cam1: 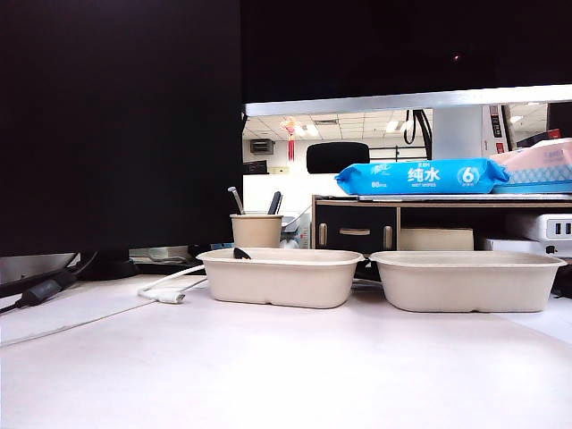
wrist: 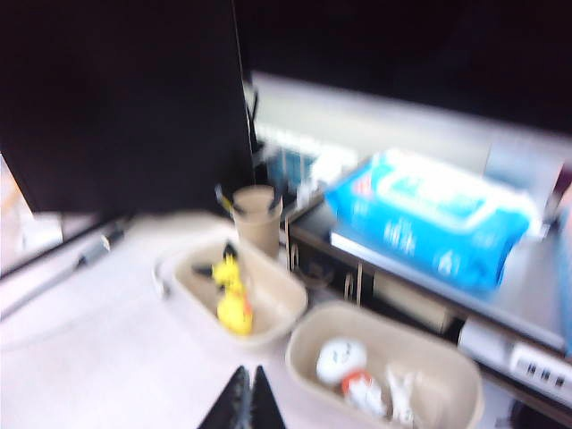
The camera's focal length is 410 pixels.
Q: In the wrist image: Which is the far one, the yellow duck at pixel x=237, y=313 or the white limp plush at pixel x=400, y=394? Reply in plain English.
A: Probably the yellow duck.
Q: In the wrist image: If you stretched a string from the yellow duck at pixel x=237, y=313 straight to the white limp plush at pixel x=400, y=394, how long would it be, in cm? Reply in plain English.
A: Roughly 20.1cm.
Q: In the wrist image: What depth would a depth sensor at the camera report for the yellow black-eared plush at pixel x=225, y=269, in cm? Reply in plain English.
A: It's 55.3cm away.
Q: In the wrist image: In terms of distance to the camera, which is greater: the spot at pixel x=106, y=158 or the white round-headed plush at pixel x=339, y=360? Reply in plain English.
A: The more distant is the spot at pixel x=106, y=158.
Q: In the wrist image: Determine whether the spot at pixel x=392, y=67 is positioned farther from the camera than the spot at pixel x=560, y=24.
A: Yes
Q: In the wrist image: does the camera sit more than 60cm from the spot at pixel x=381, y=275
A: No
